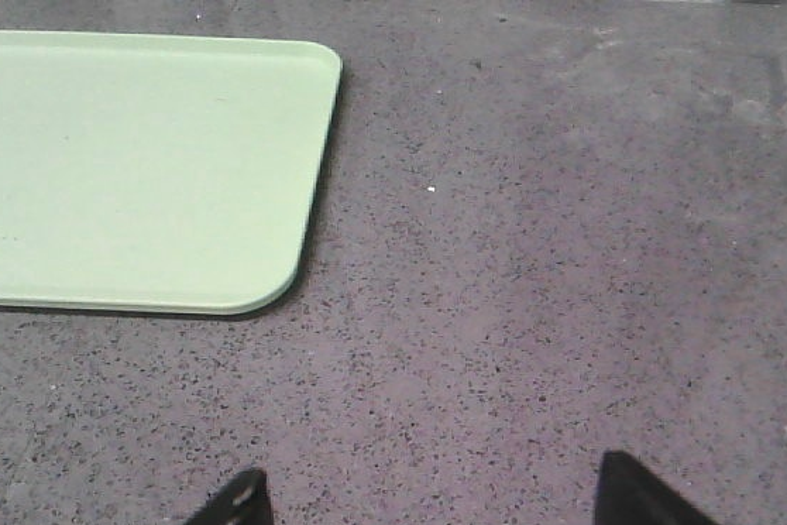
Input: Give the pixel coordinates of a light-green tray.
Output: (137,161)
